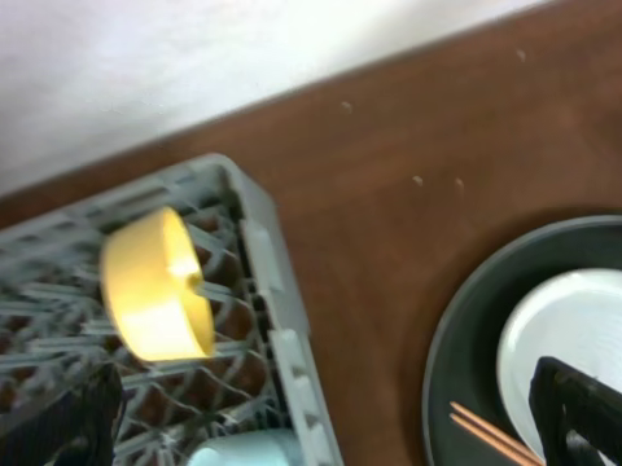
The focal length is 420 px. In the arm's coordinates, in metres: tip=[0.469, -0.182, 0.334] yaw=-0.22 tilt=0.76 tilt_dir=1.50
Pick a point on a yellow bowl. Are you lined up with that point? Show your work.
Yellow bowl: pixel (152, 271)
Where the gripper would land, going straight down: (378, 367)
Error right in the picture ~ -0.157 m
Error up in the picture ~ 0.067 m
Picture right, in the arm's axes = (cos(yaw), sin(yaw)) = (cos(-0.22), sin(-0.22)) = (0.976, -0.218)
Picture up, in the arm's axes = (-sin(yaw), cos(yaw)) = (0.218, 0.976)
Move = error right * picture right + error up * picture up = -0.157 * (0.976, -0.218) + 0.067 * (0.218, 0.976) = (-0.139, 0.100) m
New position = tip + move = (0.469, -0.182) + (-0.139, 0.100) = (0.330, -0.082) m
Length of the move = sqrt((-0.139)**2 + 0.100**2) = 0.171 m
Lined up (within 0.02 m)? 0.171 >= 0.02, so no
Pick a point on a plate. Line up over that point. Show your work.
Plate: pixel (601, 319)
Where the gripper would land, going straight down: (378, 367)
Error right in the picture ~ 0.211 m
Error up in the picture ~ 0.044 m
Picture right, in the arm's axes = (cos(yaw), sin(yaw)) = (cos(-0.22), sin(-0.22)) = (0.976, -0.218)
Picture up, in the arm's axes = (-sin(yaw), cos(yaw)) = (0.218, 0.976)
Move = error right * picture right + error up * picture up = 0.211 * (0.976, -0.218) + 0.044 * (0.218, 0.976) = (0.216, -0.003) m
New position = tip + move = (0.469, -0.182) + (0.216, -0.003) = (0.685, -0.185) m
Length of the move = sqrt(0.216**2 + (-0.003)**2) = 0.216 m
Lined up before the move (within 0.02 m)? 0.216 >= 0.02, so no
